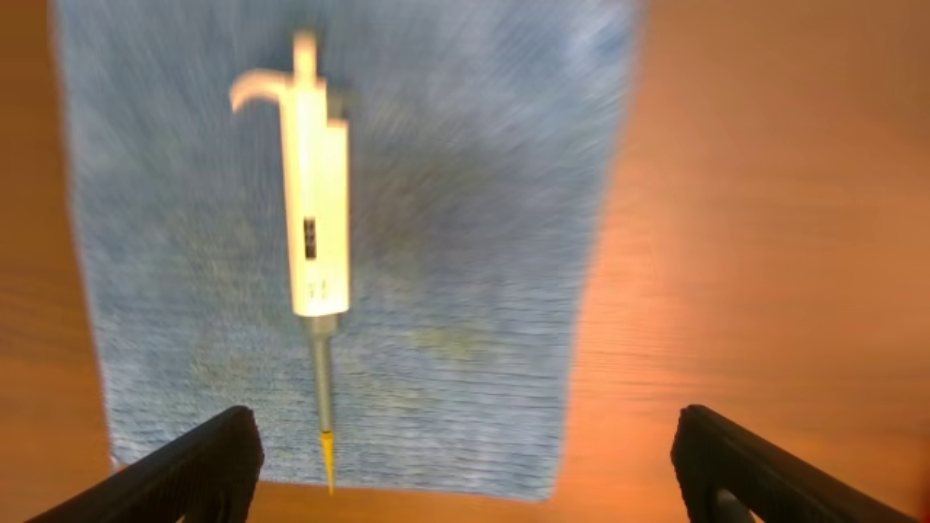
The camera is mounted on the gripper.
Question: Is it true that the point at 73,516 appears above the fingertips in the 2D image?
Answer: No.

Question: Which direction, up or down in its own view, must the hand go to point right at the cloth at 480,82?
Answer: In the picture, up.

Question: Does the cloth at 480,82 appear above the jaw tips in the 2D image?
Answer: Yes.

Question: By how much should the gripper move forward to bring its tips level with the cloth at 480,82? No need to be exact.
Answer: Estimated 0.19 m.

